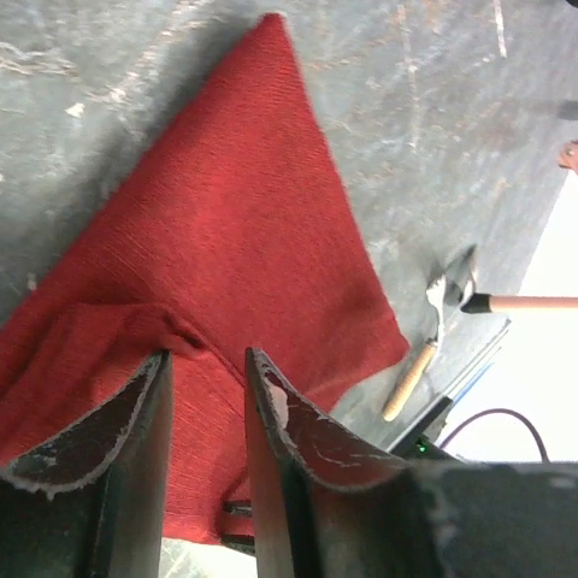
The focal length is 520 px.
Say how far the tool tip is from the red napkin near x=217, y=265. In cm, please. Round it.
Answer:
5
